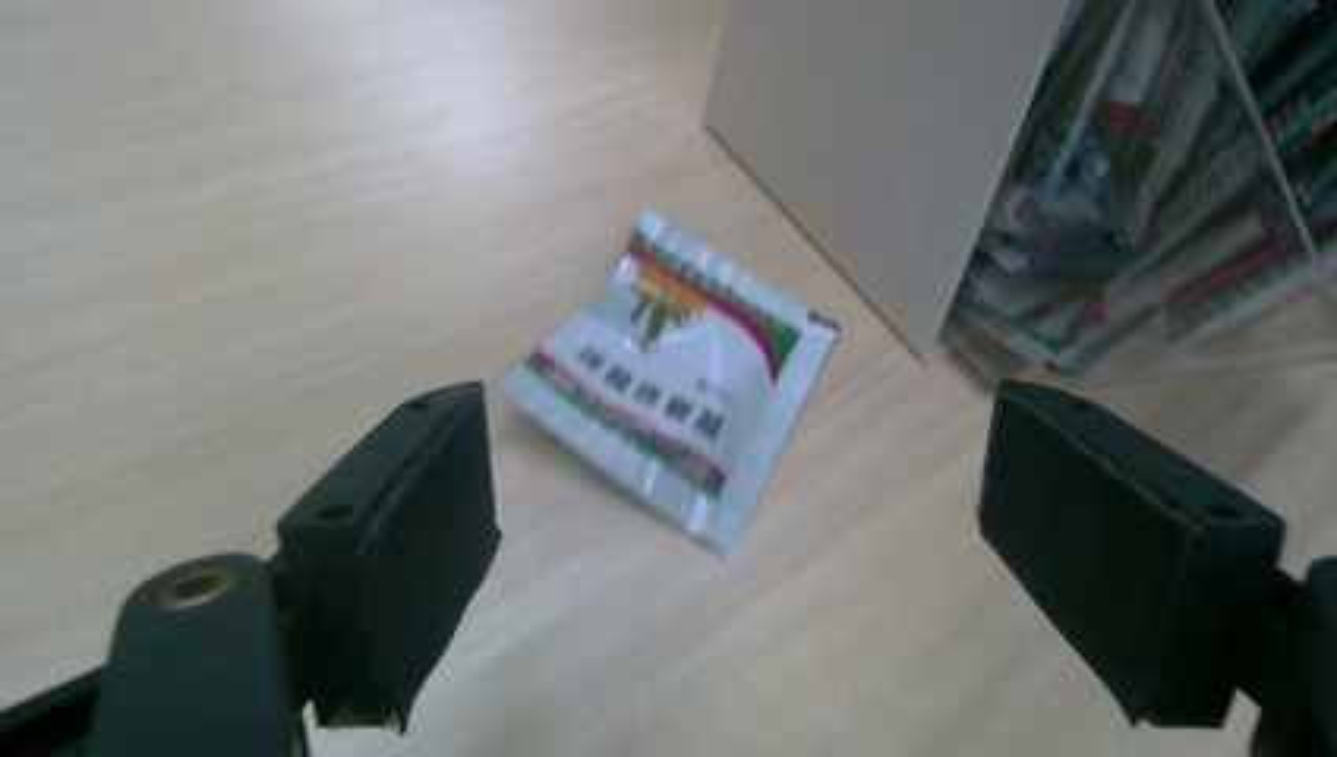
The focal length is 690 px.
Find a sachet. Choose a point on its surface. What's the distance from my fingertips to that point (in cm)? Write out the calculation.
Where the fingertips would meet: at (727, 424), depth ≈ 11.4 cm
Sachet: at (670, 380), depth ≈ 18.3 cm
Forward = object depth - fingertip depth = 18.3 - 11.4 = 6.9 cm
Right of the fingertips ≈ -0.9 cm
Down from the fingertips ≈ -0.7 cm
Total distance = sqrt(forward^2 + right^2 + down^2) = sqrt(6.9^2 + (-0.9)^2 + (-0.7)^2) = 7.0 cm
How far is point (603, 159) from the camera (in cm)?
23.9
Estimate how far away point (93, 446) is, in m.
0.155
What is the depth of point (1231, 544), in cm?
6.3
